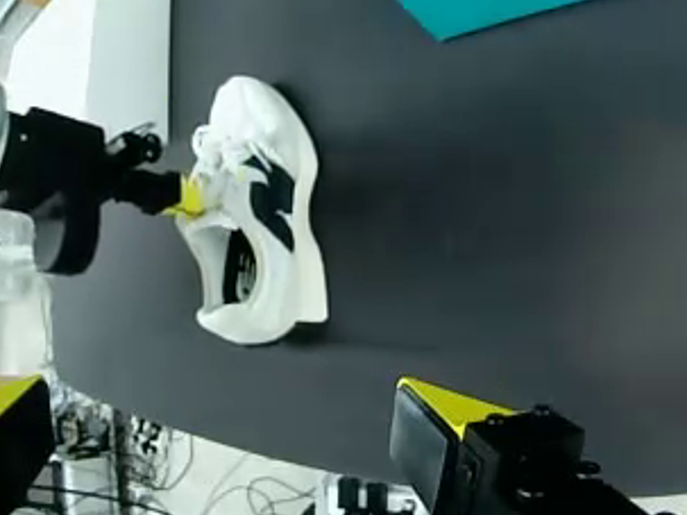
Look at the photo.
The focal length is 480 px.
Which is the more faraway one, the spot at (175, 411) or the spot at (388, 212)?

the spot at (175, 411)

Which is the more faraway one, the spot at (62, 429) or the spot at (431, 48)?

the spot at (62, 429)

Is the spot at (515, 345) or the spot at (162, 96) the nearer one?

the spot at (515, 345)

Find the distance between the spot at (538, 148) and the camera.

37.4 centimeters

How far do you reckon the spot at (515, 345) is from the spot at (62, 429)?

228.8 centimeters

